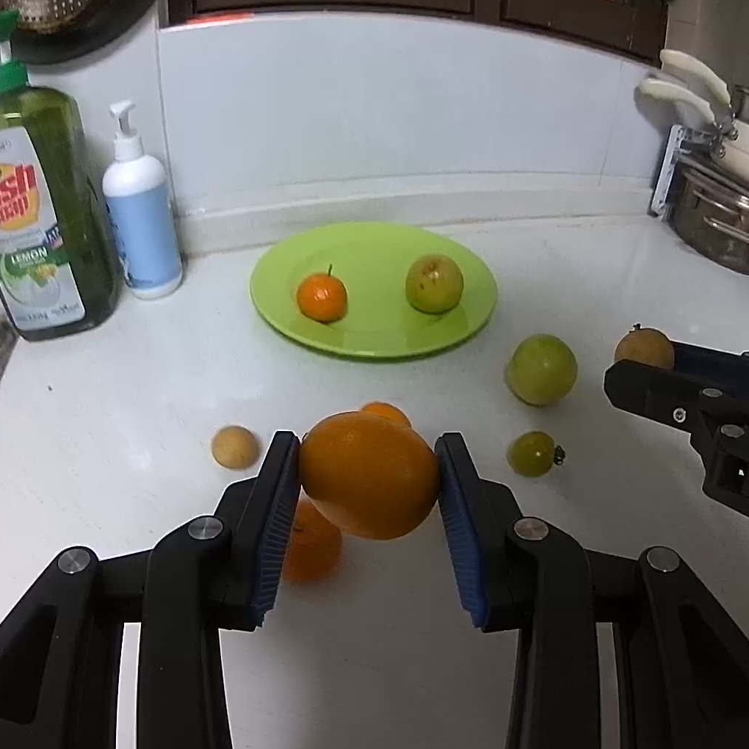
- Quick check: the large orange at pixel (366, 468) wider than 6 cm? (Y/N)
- N
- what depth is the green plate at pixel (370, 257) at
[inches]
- Maybe 18.0 in.
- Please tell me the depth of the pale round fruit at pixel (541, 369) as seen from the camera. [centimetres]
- Around 28.2 cm.
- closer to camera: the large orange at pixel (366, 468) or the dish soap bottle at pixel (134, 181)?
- The large orange is closer to the camera.
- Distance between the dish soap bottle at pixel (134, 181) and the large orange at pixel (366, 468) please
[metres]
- approx 0.337 m
